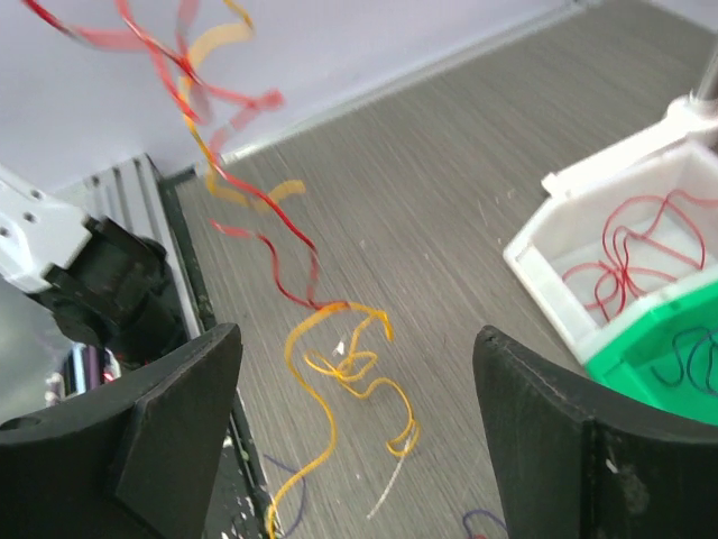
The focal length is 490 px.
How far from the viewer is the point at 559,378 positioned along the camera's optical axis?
0.10 m

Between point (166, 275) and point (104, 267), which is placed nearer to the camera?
point (104, 267)

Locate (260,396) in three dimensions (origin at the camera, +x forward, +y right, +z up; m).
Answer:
(0.430, -0.087, -0.113)

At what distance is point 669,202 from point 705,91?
0.13m

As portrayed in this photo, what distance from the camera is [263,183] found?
0.60 metres

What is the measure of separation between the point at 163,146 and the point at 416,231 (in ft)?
1.30

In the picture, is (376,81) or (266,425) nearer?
(266,425)

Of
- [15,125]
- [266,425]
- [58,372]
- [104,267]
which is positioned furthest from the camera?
[15,125]

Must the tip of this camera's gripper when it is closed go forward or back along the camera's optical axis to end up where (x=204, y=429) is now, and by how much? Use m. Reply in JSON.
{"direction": "back", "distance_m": 0.032}

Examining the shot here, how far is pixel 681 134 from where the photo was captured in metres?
0.49

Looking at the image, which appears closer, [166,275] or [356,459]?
[356,459]

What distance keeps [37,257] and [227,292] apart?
19.6cm

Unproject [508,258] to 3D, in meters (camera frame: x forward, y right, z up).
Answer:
(0.430, 0.133, 0.009)

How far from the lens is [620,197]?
41.6 centimetres

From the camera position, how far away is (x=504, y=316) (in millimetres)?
431

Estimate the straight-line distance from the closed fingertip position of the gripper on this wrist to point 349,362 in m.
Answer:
0.29

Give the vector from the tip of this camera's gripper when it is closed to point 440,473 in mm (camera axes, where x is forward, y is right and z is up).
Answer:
(214, 63, -134)

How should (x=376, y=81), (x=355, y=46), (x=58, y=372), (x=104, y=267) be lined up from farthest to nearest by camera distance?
(x=376, y=81)
(x=355, y=46)
(x=58, y=372)
(x=104, y=267)

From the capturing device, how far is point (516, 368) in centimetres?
10.8

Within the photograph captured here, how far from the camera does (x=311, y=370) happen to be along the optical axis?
0.43 m

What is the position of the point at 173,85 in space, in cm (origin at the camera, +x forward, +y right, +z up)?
(62.4, -23.8, 23.5)

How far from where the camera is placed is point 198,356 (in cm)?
11.3

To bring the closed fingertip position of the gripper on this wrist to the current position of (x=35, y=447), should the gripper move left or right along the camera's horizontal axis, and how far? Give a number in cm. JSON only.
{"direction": "left", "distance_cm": 3.7}

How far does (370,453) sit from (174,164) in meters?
0.51

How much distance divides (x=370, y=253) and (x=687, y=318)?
0.916ft

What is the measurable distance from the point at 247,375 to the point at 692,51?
2.139 feet

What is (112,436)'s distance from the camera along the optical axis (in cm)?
7.5
